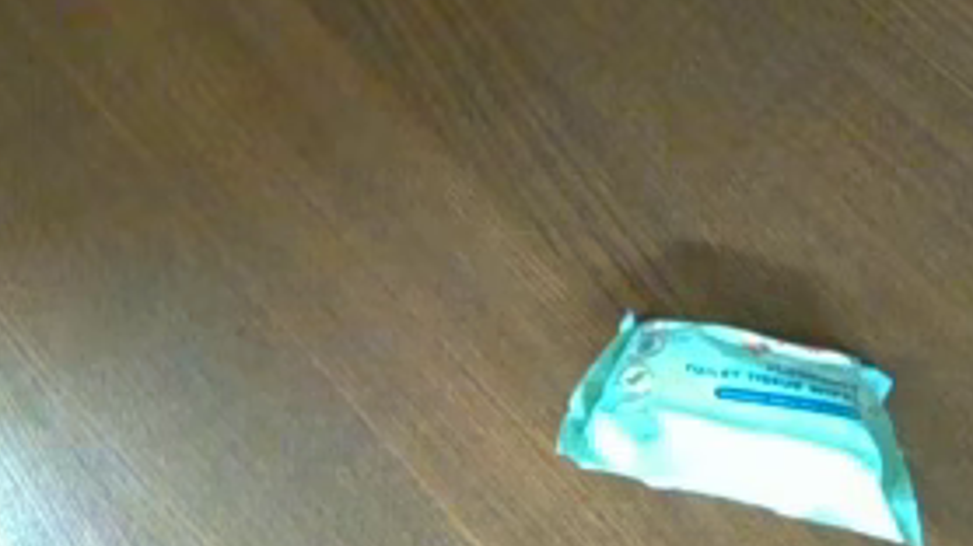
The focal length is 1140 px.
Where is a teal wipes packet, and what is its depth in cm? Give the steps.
Position in the image: (733, 414)
Edge pixels: (583, 382), (900, 456)
Size in pixels = √((900 − 583)² + (456 − 382)²) = 326 px
True size ≈ 11.2 cm
Depth = focal length × true size ÷ size in pixels = 1140 × 11.2 ÷ 326 = 39.2 cm
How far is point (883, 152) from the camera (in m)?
0.461
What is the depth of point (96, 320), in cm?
47.4
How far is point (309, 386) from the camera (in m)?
0.457
